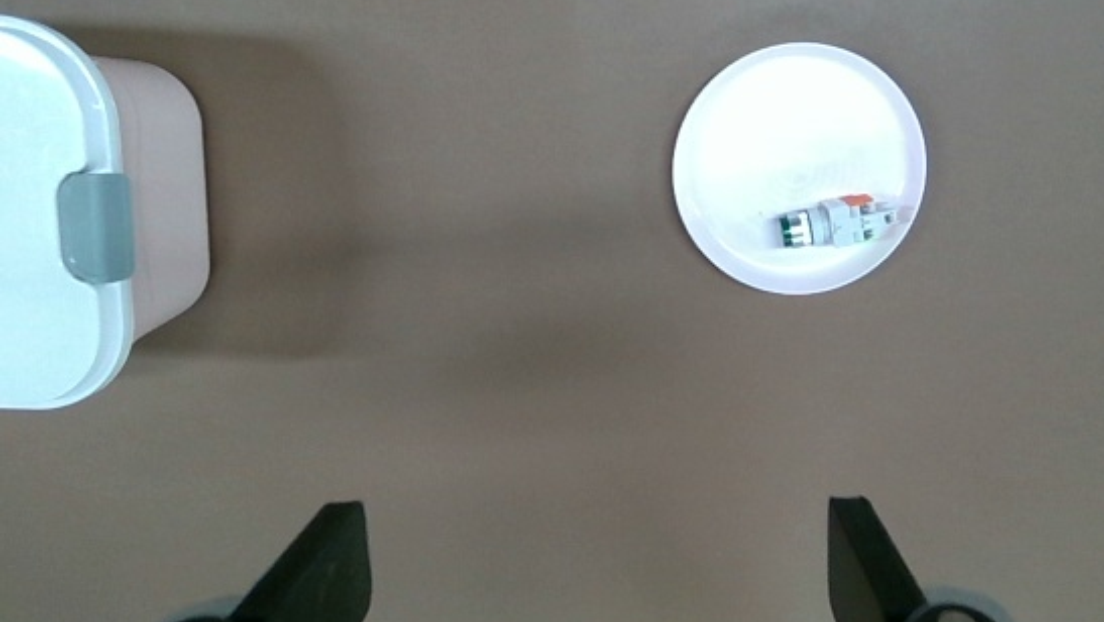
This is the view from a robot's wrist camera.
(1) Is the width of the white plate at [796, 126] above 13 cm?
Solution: Yes.
